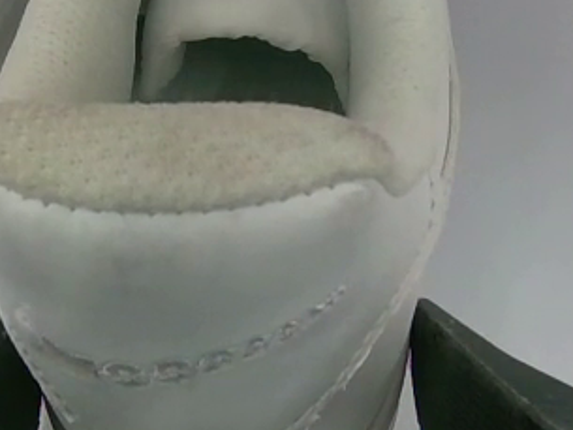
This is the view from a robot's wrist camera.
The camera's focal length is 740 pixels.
From the camera, how far is the spot at pixel <572, 183> in cm? Leave out the unit.
20.2

Estimate how far from the lens the spot at pixel <247, 395> is. Report lengths in cm. Leave out the unit.
10.5

quick q: the spot at pixel <397, 162> under 6 centimeters from the cam? Return a boolean.
false

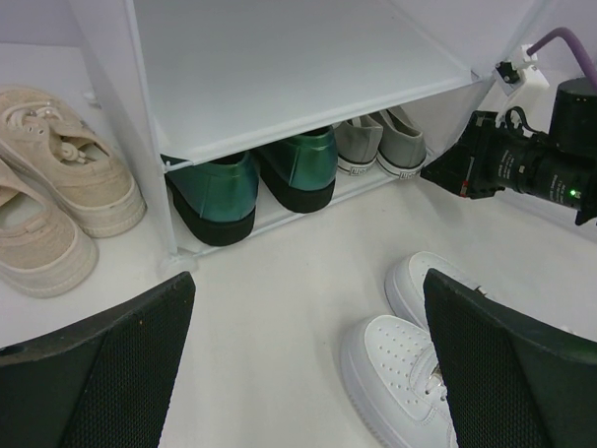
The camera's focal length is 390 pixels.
From the camera, how far is the spot at pixel <344, 442> in cm? Leave out the unit.
34.9

Estimate how far from the lens the spot at pixel <359, 123> is. Report lengths in cm. Leave out the unit.
49.8

quick q: the spot at pixel <168, 224> under 80 centimeters from the cam? Return a boolean.
true

